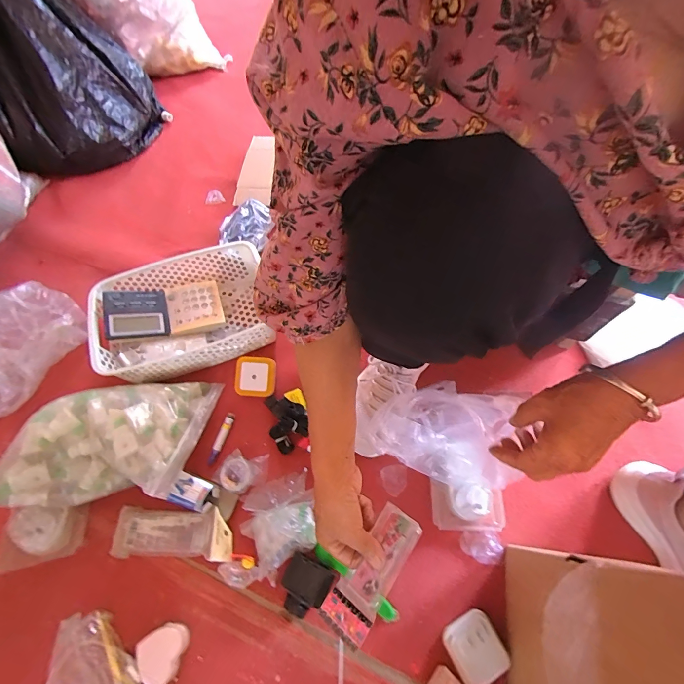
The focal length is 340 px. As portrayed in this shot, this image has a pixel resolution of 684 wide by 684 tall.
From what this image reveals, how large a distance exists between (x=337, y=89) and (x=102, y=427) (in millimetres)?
512

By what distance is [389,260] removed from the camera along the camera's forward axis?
0.482m

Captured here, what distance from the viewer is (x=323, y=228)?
0.237m

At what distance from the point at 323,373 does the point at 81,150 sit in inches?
35.29

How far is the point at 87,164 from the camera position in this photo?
821 millimetres

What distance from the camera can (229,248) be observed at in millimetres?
629

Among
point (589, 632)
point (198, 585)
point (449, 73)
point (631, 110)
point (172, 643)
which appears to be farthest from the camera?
point (198, 585)

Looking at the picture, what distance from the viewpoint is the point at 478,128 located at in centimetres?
14.9

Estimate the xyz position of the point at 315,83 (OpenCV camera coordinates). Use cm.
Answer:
(-1.2, -11.6, 15.4)

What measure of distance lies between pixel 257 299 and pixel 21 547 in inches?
18.06

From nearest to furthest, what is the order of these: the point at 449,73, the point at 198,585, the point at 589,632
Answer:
the point at 449,73 → the point at 589,632 → the point at 198,585

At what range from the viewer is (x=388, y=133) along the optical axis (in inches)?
5.99

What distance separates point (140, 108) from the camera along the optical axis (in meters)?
0.906

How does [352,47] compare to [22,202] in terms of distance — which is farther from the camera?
[22,202]

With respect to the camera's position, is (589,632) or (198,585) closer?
(589,632)

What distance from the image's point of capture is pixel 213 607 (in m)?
0.470

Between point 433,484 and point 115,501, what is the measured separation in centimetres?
47.5

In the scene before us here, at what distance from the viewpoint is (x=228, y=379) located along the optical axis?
0.602m

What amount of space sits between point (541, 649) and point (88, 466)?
56.5cm

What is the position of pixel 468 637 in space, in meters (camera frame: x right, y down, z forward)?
(0.154, 0.360, 0.417)

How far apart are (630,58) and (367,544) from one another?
39.3 centimetres

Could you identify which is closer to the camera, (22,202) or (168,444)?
(168,444)

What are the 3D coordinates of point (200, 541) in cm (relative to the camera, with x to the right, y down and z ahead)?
(-19.9, 28.0, 48.2)
